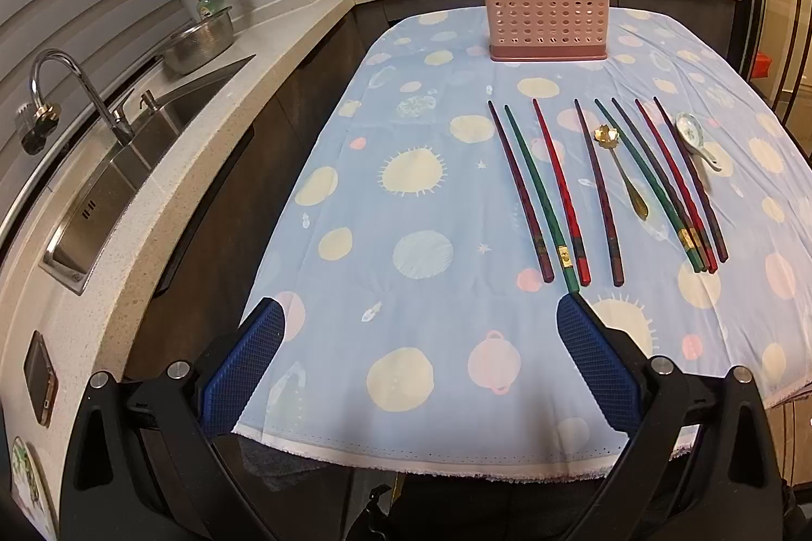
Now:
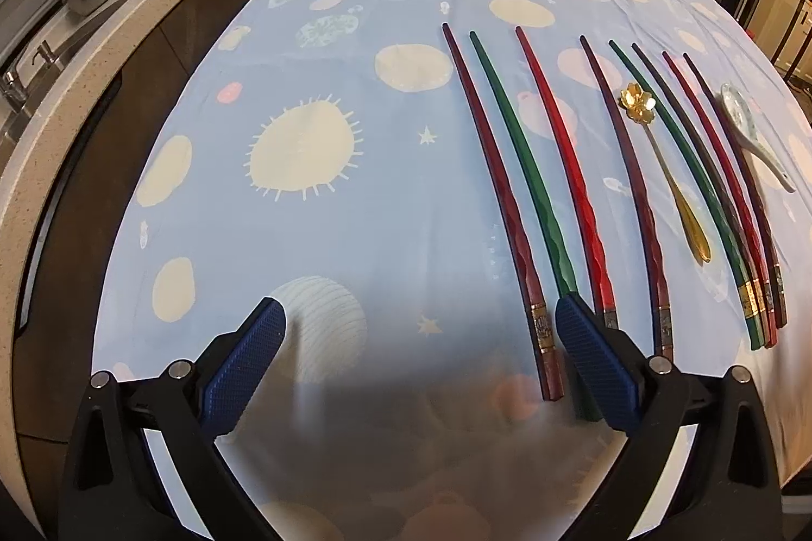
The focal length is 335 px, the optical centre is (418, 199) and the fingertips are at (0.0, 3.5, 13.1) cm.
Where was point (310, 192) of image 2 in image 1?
[420, 193]
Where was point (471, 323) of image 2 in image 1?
[504, 246]
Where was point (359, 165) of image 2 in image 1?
[445, 180]
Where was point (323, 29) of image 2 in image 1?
[413, 105]
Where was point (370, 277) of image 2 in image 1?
[453, 230]
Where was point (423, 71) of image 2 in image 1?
[477, 131]
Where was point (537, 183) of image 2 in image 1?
[539, 184]
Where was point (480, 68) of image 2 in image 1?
[510, 127]
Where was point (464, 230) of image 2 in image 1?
[501, 206]
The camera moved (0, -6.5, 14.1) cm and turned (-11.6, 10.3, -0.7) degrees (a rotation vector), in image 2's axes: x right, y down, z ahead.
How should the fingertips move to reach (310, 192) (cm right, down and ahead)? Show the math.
Same point in image 1: (420, 193)
Lens distortion: small
Without the rotation = (420, 193) rotated by (11.6, -10.3, 0.7) degrees = (359, 123)
Shift in y = 123 − 192 = -69 px
Pixels from centre = 123 − 199 = -76 px
Depth = (focal length × move down − pixels from centre × move ahead) ÷ shift = (335 × (-6.5) − (-76) × 14.1) ÷ (-69) = (-2177.5 − (-1071.6)) ÷ (-69) = -1105.9 ÷ (-69) = 16.0 cm
Right of the camera ≈ -5.4 cm
Down from the camera ≈ -0.3 cm
Offset = (right, down, depth) − fingertips = (-5.4, -0.3, 16.0) − (0.0, 3.5, 13.1) = (-5.4, -3.8, 2.9) cm
Would the fingertips close on that exact spot? no
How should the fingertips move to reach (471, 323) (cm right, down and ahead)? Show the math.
Same point in image 1: (504, 246)
Lens distortion: small
Without the rotation = (504, 246) rotated by (11.6, -10.3, 0.7) degrees = (441, 178)
Shift in y = 178 − 323 = -145 px
Pixels from centre = 178 − 199 = -21 px
Depth = (focal length × move down − pixels from centre × move ahead) ÷ shift = (335 × (-6.5) − (-21) × 14.1) ÷ (-145) = (-2177.5 − (-296.1)) ÷ (-145) = -1881.4 ÷ (-145) = 13.0 cm
Right of the camera ≈ 2.2 cm
Down from the camera ≈ 5.1 cm
Offset = (right, down, depth) − fingertips = (2.2, 5.1, 13.0) − (0.0, 3.5, 13.1) = (2.2, 1.6, -0.1) cm
Would the fingertips close on that exact spot? maybe
